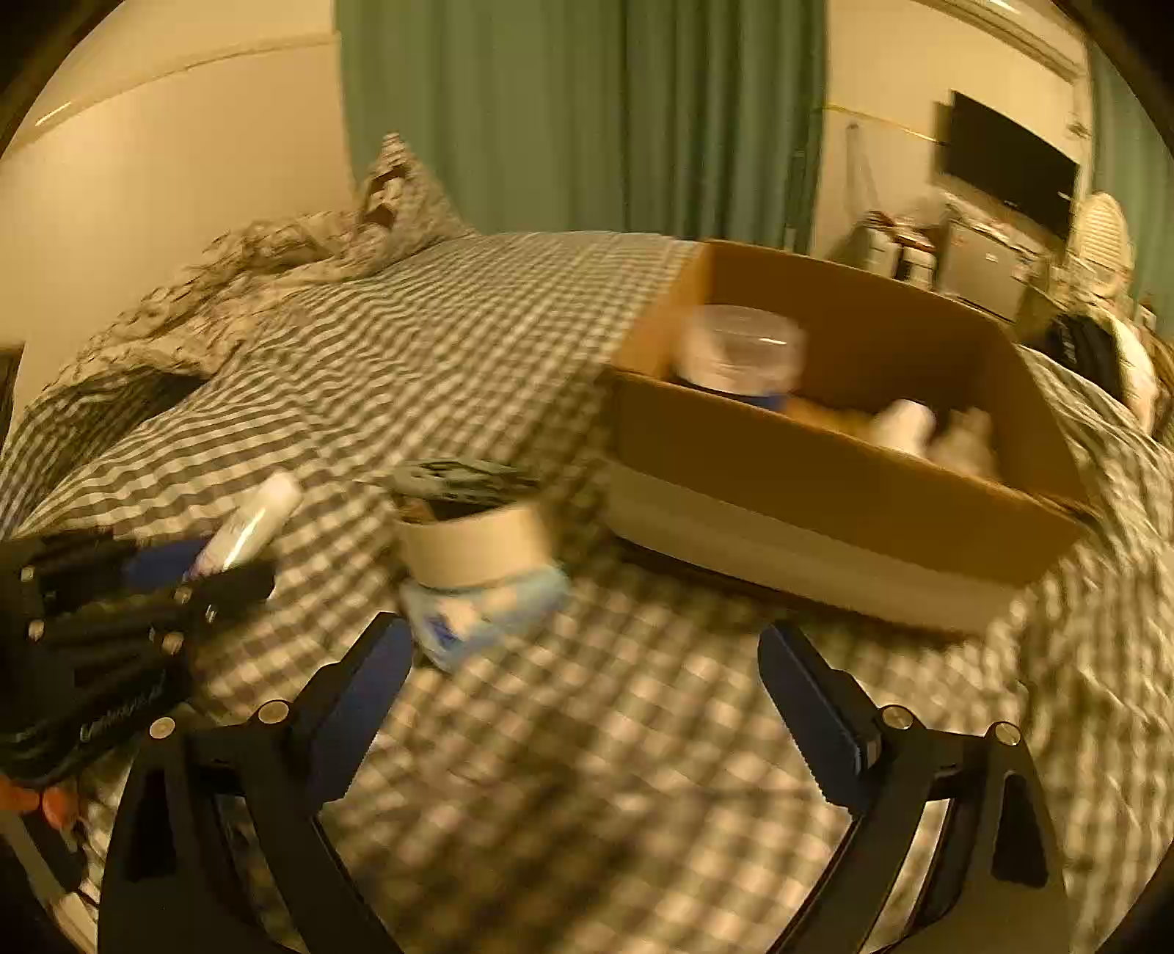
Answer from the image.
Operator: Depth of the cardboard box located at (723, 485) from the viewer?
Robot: 15.9cm
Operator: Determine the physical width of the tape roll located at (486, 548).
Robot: 3.2cm
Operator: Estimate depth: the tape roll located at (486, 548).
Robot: 19.0cm
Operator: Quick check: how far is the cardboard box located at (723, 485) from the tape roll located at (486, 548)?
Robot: 10.1cm
